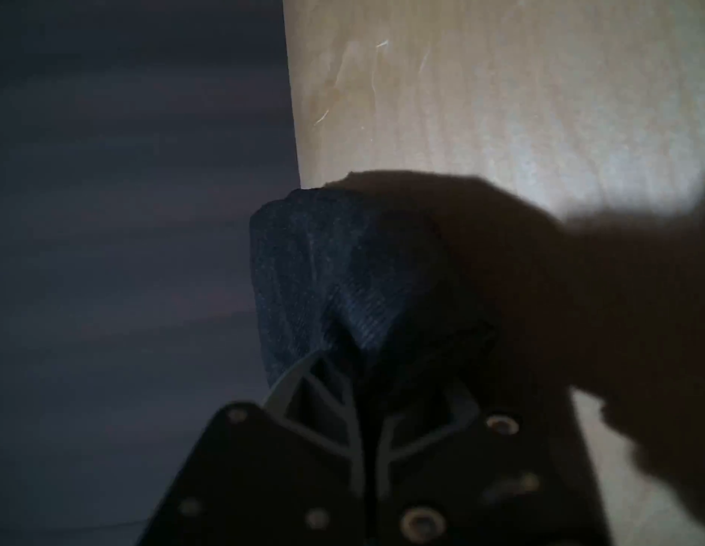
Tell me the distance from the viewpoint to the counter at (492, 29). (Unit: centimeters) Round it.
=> Looks like 10 cm.
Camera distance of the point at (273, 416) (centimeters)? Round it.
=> The camera is 8 cm from the point at (273, 416).
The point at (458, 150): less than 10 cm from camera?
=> Nope
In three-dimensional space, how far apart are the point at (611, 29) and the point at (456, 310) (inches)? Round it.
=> That's roughly 3 in.
